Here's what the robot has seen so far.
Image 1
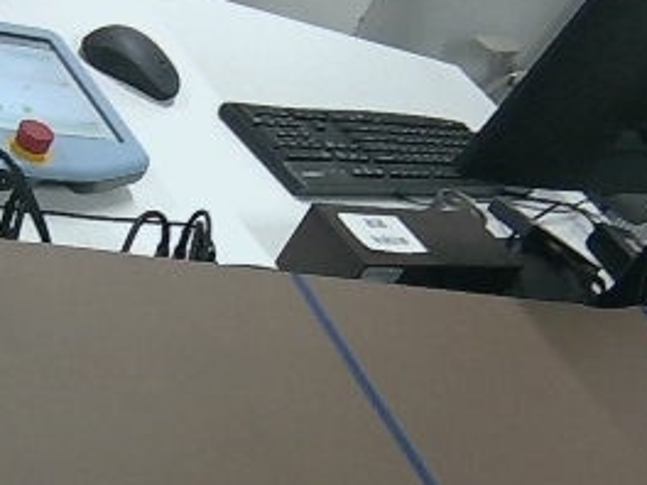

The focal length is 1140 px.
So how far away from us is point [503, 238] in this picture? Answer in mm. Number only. 1112
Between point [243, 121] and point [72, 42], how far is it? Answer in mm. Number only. 178
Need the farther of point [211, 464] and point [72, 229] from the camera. point [72, 229]
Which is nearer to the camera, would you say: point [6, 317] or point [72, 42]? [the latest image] point [6, 317]
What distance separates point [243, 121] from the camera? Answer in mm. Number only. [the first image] 1099
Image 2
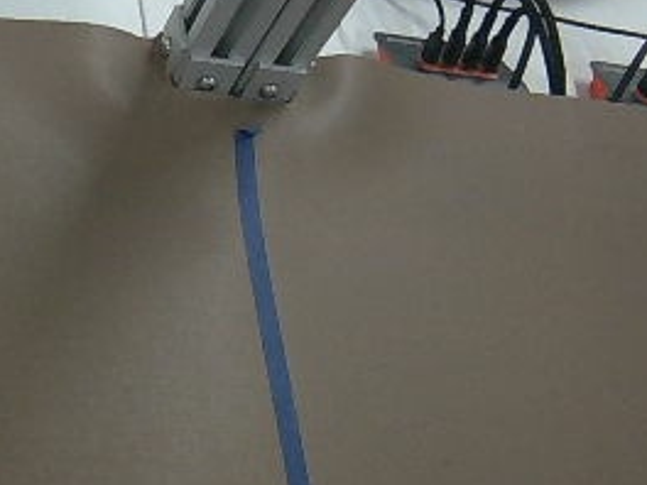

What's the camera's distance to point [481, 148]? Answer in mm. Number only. 614
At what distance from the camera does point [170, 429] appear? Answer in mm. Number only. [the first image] 570
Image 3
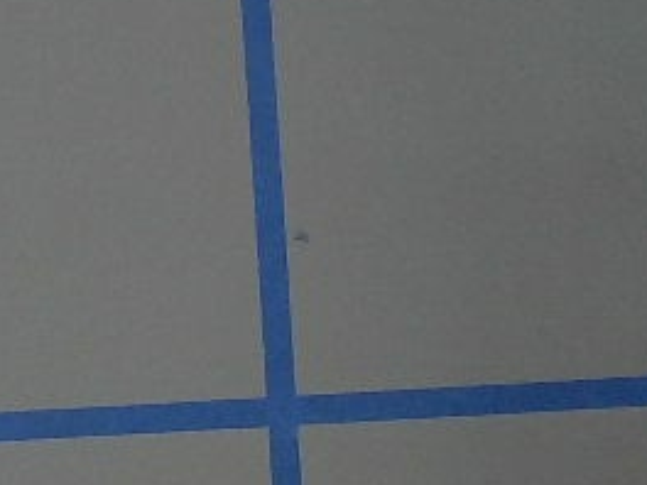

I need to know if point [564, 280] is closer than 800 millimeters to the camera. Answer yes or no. yes
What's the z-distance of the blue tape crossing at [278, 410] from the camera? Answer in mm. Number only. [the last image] 386
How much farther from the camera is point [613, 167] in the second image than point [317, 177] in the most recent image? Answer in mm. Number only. 257
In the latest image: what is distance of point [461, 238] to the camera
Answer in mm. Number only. 398
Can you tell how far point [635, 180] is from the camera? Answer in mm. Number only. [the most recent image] 404
